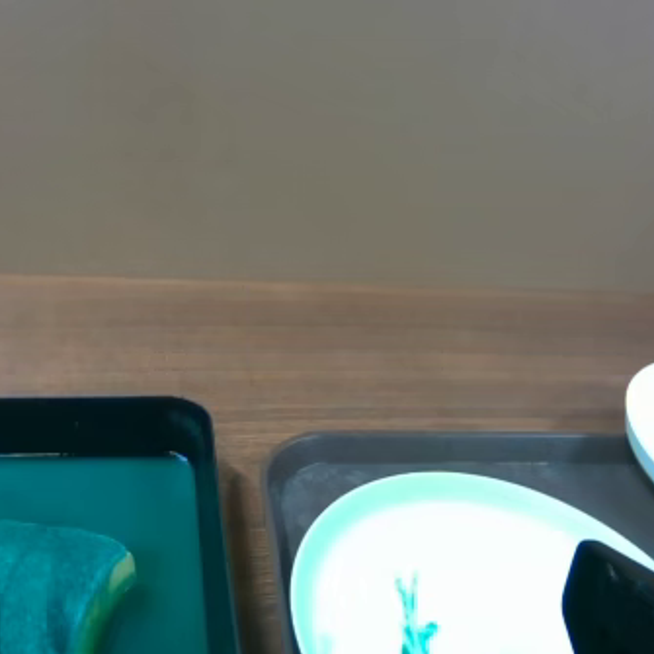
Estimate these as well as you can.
[request] Is the sponge closer to the image's left edge than to its right edge?
[reply] yes
[request] Which way should the sponge slide to reach the farther side edge of the photo, left or right?
[reply] right
